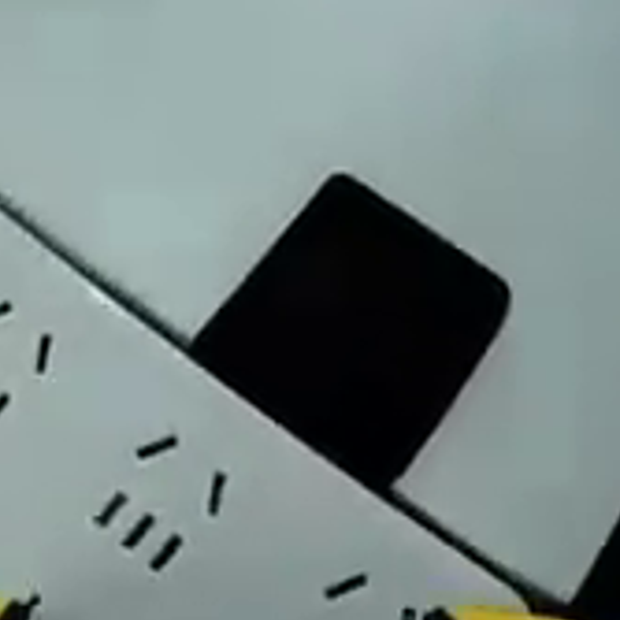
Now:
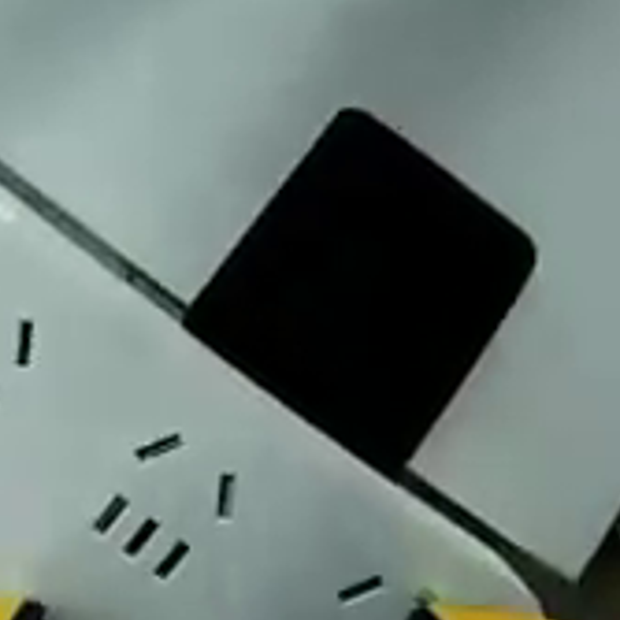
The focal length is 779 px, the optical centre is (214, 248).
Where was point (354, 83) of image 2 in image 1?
[345, 148]
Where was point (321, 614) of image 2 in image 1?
[308, 611]
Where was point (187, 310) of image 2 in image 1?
[191, 343]
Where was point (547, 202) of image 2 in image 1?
[520, 253]
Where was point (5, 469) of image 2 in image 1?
[18, 467]
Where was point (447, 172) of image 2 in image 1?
[425, 227]
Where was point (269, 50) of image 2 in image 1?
[267, 128]
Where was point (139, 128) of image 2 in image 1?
[153, 191]
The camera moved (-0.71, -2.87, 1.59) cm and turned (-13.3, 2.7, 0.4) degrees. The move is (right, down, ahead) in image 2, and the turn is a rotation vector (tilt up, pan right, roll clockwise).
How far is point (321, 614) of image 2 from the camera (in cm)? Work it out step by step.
In image 1: (308, 611)
Lens distortion: too large to triangulate
Estimated depth ≈ 12.0 cm
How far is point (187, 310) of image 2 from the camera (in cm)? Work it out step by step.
In image 1: (191, 343)
Lens distortion: small
Without the rotation = (191, 343) rotated by (13.3, -2.7, -0.4) degrees = (154, 162)
Disparity in y = 162 - 310 = -148 px
Pixels from centre = 162 - 248 = -86 px
Depth = (focal length × move down - pixels from centre × move ahead) / disparity = (779 × (-2.87) - (-86) × 1.59) / (-148) = (-2235.73 - (-136.74)) / (-148) = -2098.99 / (-148) = 14.2 cm
